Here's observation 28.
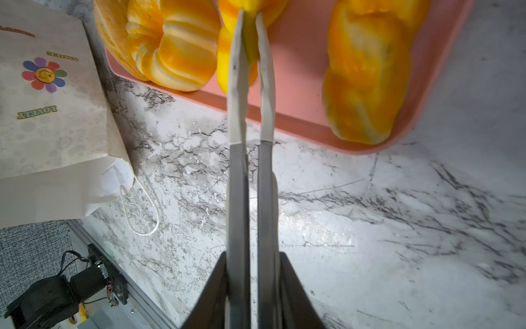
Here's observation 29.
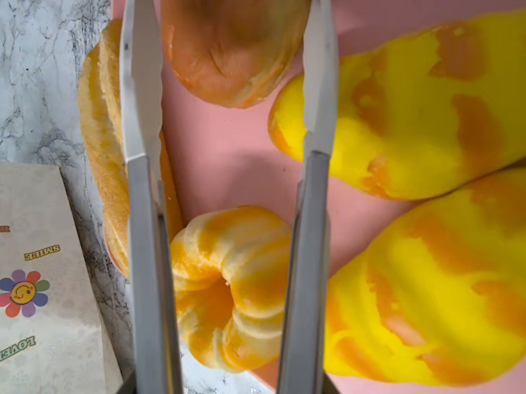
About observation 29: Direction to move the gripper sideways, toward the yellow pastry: right.
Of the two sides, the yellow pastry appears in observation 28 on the left.
